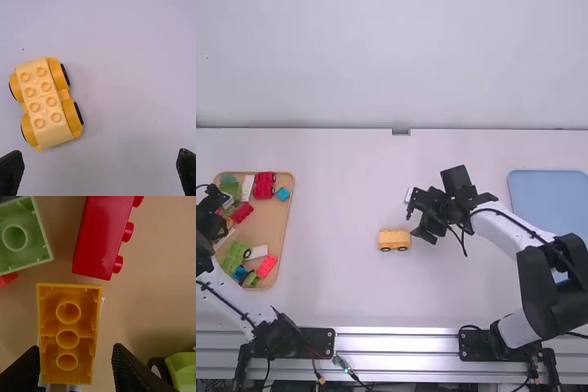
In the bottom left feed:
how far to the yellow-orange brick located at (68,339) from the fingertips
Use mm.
Approximately 11 mm.
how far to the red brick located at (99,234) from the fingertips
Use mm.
Approximately 67 mm.
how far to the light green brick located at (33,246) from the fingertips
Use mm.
Approximately 66 mm.
